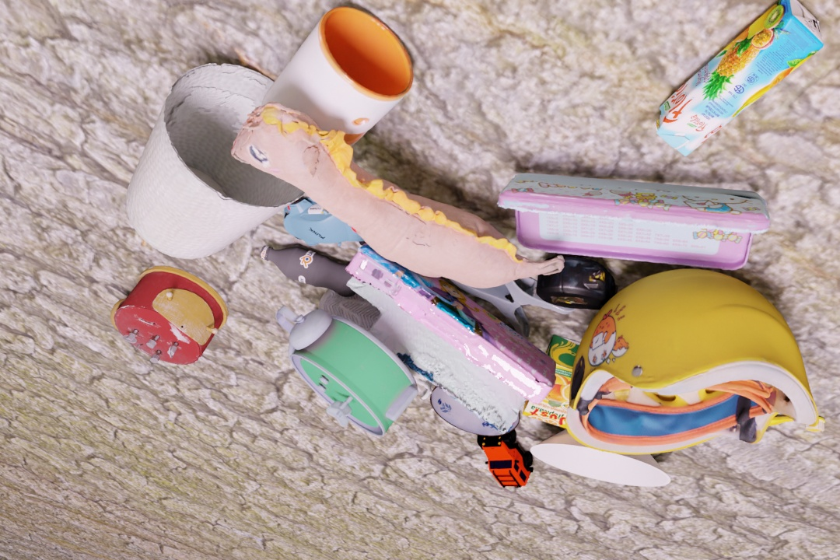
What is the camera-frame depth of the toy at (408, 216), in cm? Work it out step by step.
Edge pixels: (249, 113), (536, 277)
Real span across the line of sight ≈ 27.1 cm
Apparent span = √((536 - 249)² + (277 - 113)²) = 331 px
Focal length ≈ 710 px
Depth = focal length · real span / apparent span = 710 · 27.1 / 331 = 58.1 cm
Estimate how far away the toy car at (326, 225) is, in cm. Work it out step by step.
Edge pixels: (298, 200), (359, 242)
Real span across the line of sight ≈ 7.6 cm
Apparent span = √((359 - 298)² + (242 - 200)²) = 74 px
Depth = focal length · real span / apparent span = 710 · 7.6 / 74 = 72.9 cm
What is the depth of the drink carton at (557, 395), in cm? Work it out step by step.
Edge pixels: (569, 340), (543, 422)
Real span across the line of sight ≈ 10.0 cm
Apparent span = √((569 - 543)² + (422 - 340)²) = 86 px
Depth = focal length · real span / apparent span = 710 · 10.0 / 86 = 82.6 cm
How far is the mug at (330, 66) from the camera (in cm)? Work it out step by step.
Edge pixels: (387, 25), (315, 123)
Real span across the line of sight ≈ 9.7 cm
Apparent span = √((387 - 315)² + (123 - 25)²) = 122 px
Depth = focal length · real span / apparent span = 710 · 9.7 / 122 = 56.5 cm
